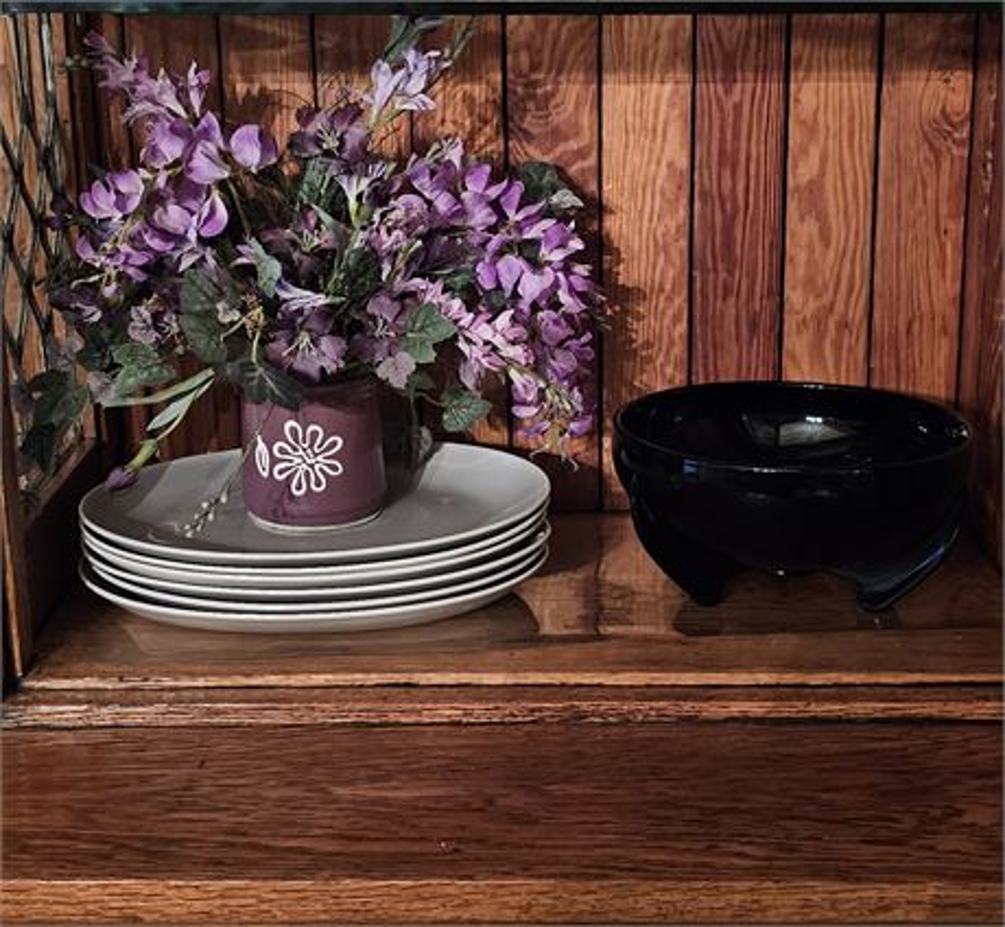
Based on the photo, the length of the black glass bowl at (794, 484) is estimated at 0.7 ft.
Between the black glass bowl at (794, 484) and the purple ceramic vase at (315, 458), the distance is 1.0 ft.
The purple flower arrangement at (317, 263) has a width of 1.1 ft.
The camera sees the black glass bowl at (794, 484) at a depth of 5.1 ft.
